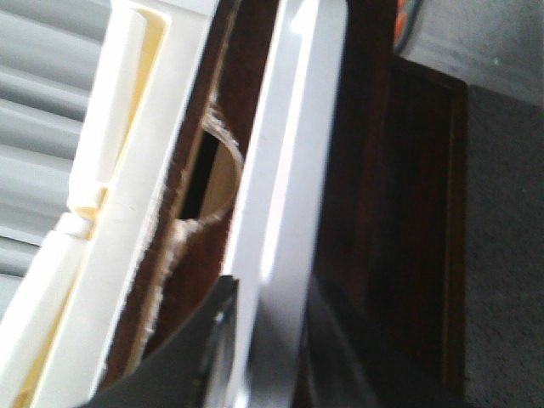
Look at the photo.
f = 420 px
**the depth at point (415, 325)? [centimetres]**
Roughly 26.7 cm from the viewpoint.

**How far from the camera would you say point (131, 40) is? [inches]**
Roughly 11.5 in from the viewpoint.

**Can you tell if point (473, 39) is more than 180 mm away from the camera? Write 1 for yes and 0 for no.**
1

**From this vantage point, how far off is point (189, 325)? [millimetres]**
Roughly 80 mm from the viewpoint.

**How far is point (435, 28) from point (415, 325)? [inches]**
About 13.3 in, straight-line.

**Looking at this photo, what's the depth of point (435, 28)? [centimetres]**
Estimated at 46.2 cm.

